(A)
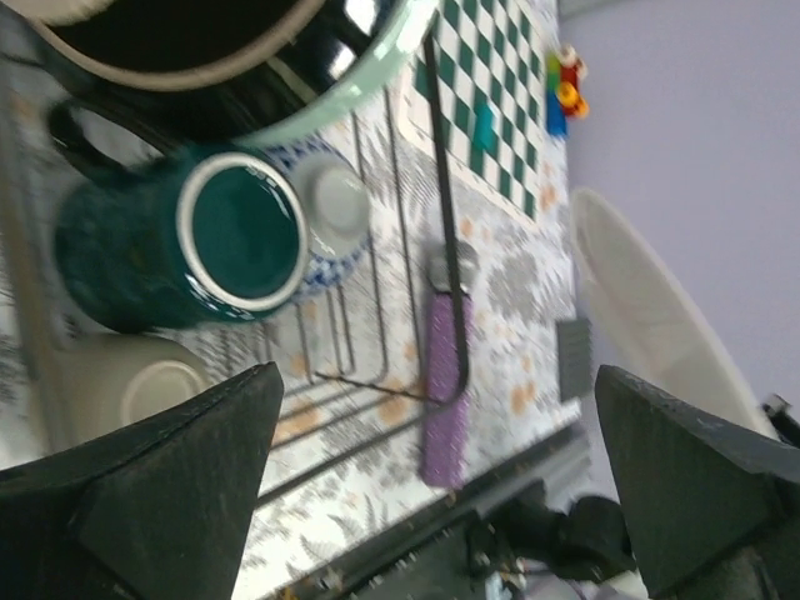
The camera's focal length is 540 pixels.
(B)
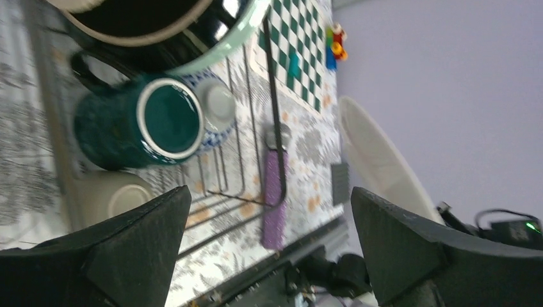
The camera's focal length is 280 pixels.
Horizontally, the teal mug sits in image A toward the left.
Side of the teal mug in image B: left.
